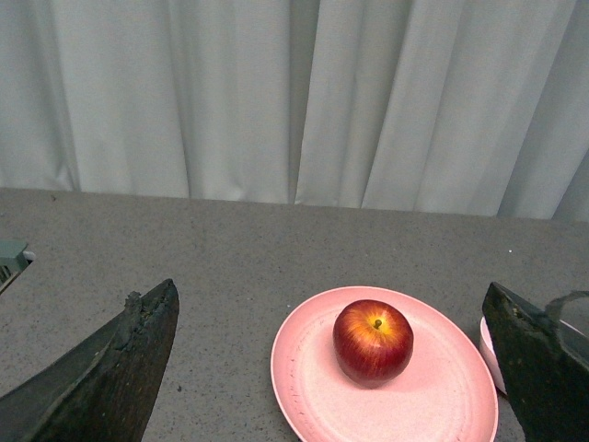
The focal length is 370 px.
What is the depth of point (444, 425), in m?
0.352
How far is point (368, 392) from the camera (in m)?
0.377
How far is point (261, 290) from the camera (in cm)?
50.4
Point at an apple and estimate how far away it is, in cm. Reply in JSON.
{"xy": [373, 333], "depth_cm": 35.5}
